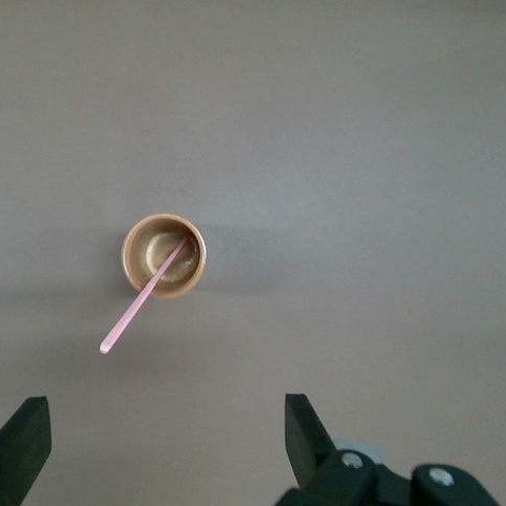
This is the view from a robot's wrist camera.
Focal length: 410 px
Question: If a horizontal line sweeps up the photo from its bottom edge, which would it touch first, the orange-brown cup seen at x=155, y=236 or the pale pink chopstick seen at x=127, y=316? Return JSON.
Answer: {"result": "the pale pink chopstick"}

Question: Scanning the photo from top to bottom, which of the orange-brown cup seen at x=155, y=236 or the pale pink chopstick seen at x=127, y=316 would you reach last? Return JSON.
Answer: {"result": "the pale pink chopstick"}

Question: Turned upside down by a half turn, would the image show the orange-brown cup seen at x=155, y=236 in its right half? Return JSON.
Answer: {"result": "yes"}

